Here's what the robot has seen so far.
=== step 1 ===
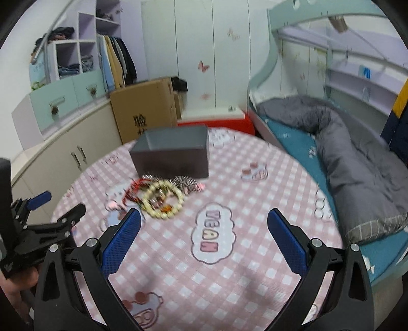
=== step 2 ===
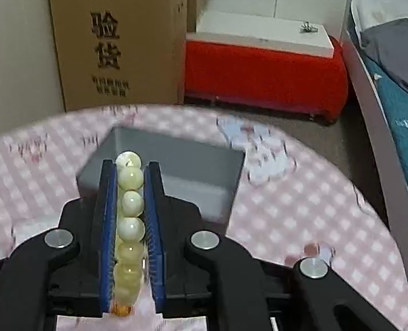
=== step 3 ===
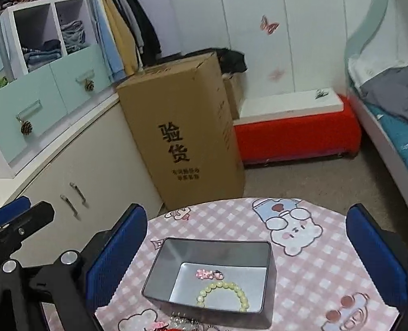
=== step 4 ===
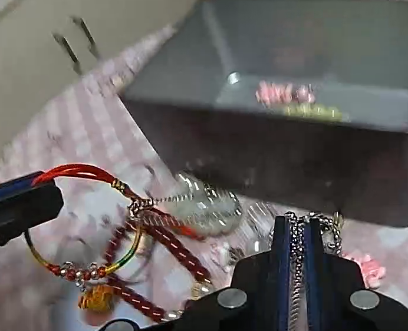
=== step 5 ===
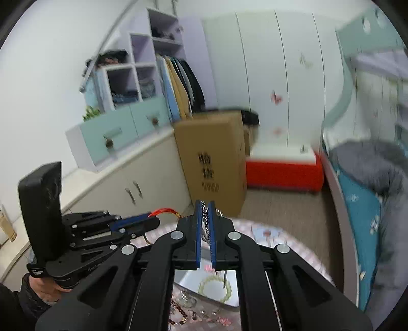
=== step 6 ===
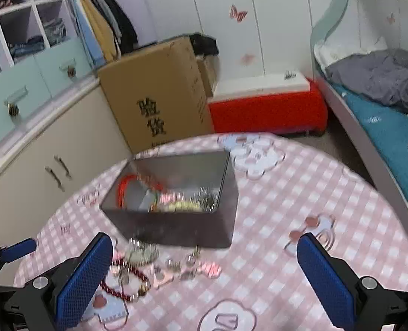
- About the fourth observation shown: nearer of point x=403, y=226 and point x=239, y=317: Point x=239, y=317
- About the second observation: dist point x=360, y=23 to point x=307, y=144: 594 mm
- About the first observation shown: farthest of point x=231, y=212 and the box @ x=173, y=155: The box @ x=173, y=155
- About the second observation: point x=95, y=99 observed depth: 1296 mm
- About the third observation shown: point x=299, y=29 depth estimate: 1308 mm
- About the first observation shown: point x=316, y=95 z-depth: 1517 mm
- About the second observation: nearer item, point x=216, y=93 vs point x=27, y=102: Point x=27, y=102
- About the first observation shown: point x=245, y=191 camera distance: 255 mm
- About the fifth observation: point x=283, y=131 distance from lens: 1423 mm
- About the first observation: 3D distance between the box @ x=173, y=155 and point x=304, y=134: 1117 mm
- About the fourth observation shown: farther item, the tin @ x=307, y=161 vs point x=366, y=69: Point x=366, y=69
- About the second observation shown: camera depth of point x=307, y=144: 1561 mm
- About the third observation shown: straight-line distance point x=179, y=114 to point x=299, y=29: 965 mm
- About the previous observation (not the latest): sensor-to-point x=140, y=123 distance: 975 mm
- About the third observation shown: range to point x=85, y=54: 1006 mm
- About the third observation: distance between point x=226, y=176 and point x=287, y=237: 905 mm
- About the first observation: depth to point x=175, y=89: 1343 mm
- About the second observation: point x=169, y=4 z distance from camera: 1027 mm
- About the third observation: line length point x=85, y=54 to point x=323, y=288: 1234 mm
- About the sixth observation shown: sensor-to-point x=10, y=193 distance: 561 mm
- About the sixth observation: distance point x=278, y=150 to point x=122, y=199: 234 mm
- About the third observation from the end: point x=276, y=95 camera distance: 223 mm
